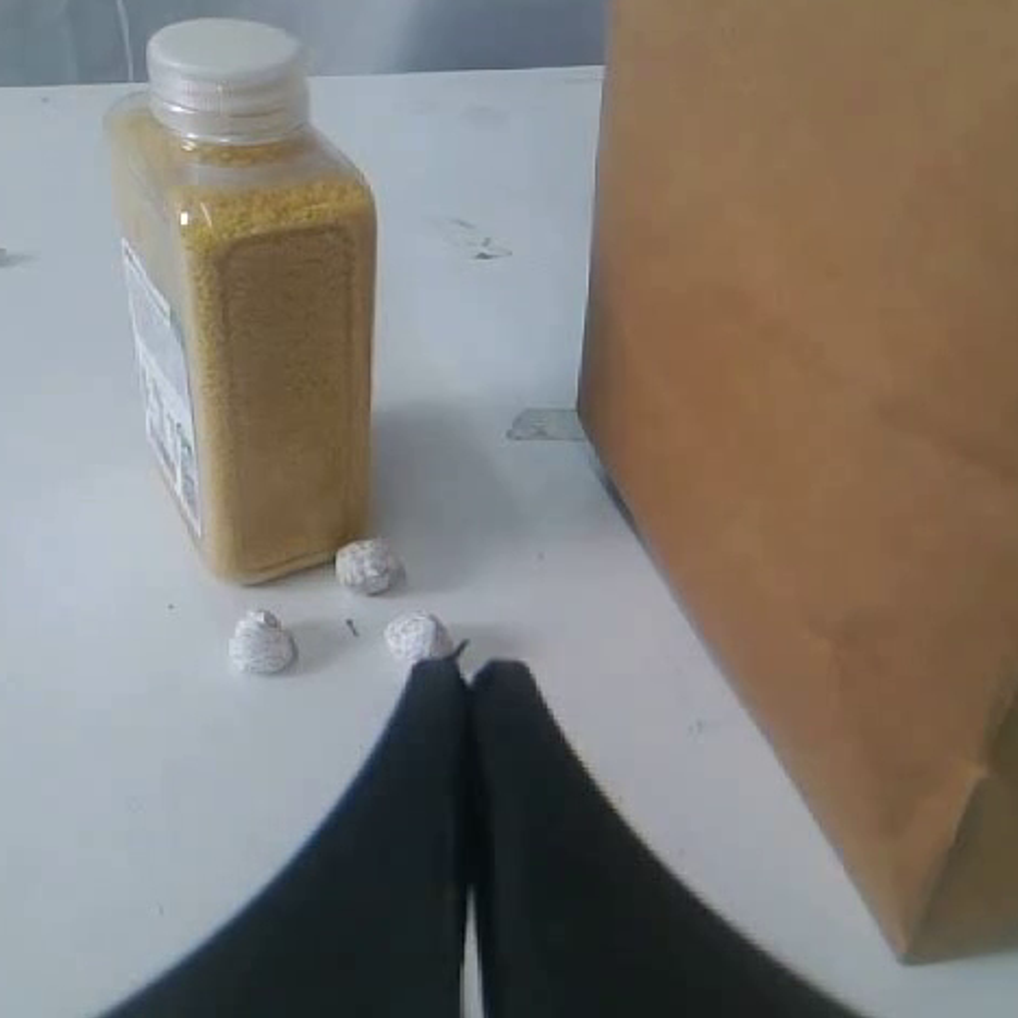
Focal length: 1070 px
The estimated depth of the bottle from the camera is 27.3 centimetres.
Along its longest axis, the bottle measures 16.0 centimetres.
